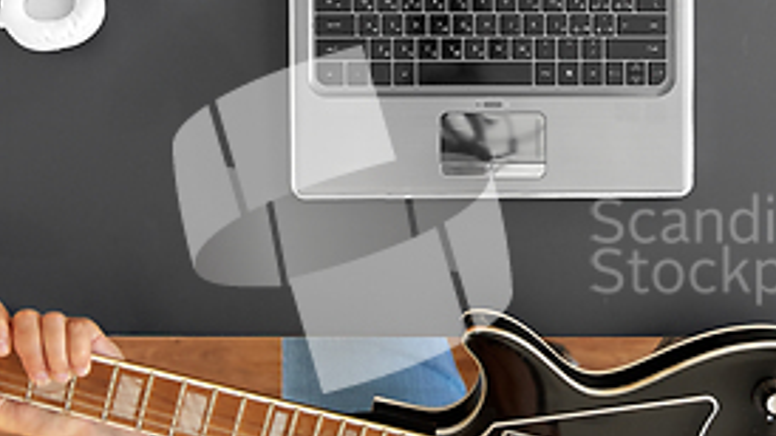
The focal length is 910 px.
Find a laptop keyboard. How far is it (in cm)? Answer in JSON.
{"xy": [491, 18], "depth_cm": 74.9}
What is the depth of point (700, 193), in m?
0.780
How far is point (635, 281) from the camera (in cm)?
78.5
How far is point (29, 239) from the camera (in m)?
0.764
